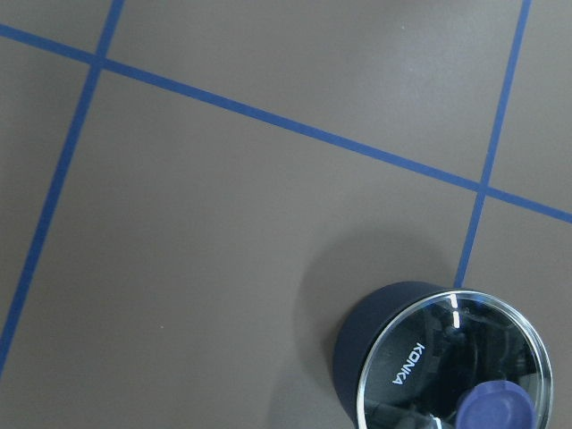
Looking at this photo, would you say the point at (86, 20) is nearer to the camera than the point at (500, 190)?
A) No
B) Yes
B

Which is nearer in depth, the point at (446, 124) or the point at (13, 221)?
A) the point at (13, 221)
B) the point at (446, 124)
A

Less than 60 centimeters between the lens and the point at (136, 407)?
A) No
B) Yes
B

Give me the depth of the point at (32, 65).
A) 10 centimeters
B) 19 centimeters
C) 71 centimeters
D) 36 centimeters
D

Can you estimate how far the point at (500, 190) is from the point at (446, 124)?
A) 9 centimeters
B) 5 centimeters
A

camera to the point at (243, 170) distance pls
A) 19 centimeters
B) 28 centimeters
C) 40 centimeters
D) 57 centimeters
C

